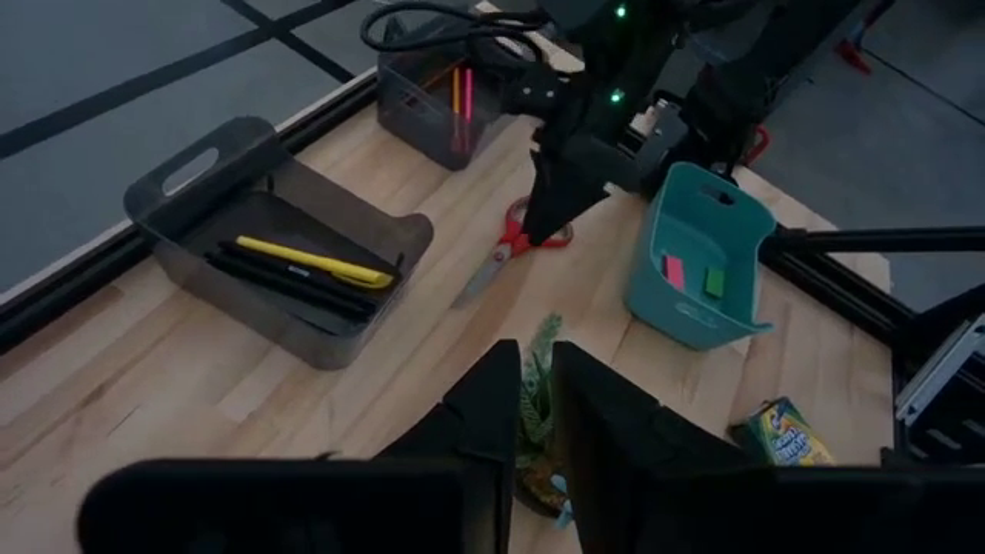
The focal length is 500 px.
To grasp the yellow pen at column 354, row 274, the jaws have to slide left.
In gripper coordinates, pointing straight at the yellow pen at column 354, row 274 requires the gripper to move down.
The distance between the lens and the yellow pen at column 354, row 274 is 0.442m.
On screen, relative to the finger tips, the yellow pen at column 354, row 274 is higher.
